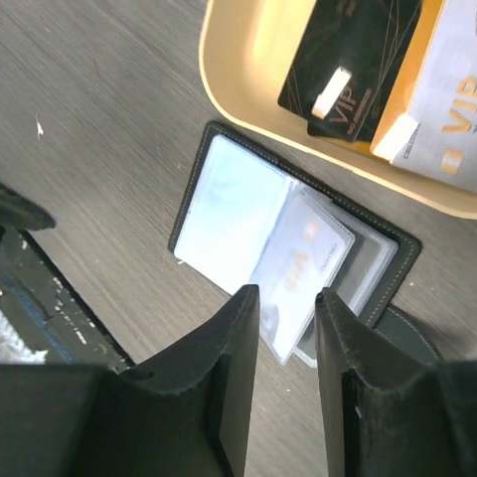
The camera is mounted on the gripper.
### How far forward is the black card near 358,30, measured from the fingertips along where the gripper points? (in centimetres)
about 14 cm

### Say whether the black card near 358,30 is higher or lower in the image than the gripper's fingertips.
higher

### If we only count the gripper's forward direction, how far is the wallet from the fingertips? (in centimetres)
about 10 cm

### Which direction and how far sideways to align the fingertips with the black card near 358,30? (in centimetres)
4 cm right

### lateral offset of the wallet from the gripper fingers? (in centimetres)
1 cm left

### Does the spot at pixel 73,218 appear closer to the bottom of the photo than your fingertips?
no

